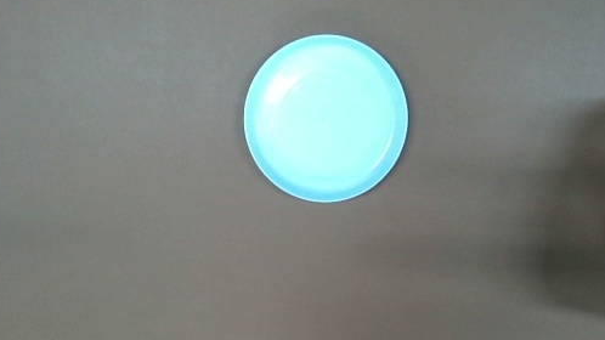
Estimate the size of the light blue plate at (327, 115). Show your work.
True size: about 18.4 cm
Edge pixels: (326, 35), (326, 202)
Size in the image = 202 - 35 = 167 px
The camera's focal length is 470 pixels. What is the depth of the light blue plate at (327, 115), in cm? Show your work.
Depth = focal length * true size / size in the image = 470 * 18.4 / 167 = 51.8 cm
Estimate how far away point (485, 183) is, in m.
0.555
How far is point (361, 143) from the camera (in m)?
0.544
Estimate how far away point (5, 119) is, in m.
0.571
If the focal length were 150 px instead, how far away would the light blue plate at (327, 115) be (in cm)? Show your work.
Depth = focal length * true size / size in the image = 150 * 18.4 / 167 = 16.5 cm
